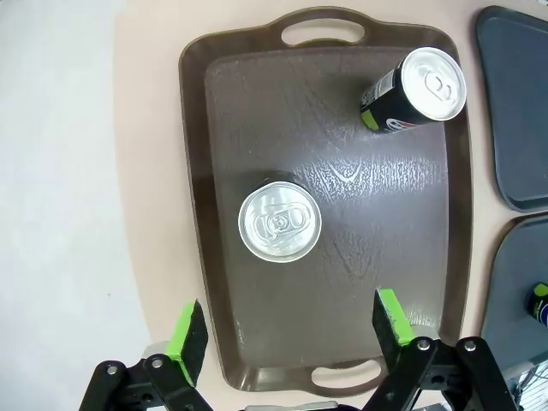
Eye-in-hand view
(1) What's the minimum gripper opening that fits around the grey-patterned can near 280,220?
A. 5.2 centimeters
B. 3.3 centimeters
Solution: A
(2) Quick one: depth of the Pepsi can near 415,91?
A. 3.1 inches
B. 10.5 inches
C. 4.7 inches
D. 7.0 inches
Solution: D
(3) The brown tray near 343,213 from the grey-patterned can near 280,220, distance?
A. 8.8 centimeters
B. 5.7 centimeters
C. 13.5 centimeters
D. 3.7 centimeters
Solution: C
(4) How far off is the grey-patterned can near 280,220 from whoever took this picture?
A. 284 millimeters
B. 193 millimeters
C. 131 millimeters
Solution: B
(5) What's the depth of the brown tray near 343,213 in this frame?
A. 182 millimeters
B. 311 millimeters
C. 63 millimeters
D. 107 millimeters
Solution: B
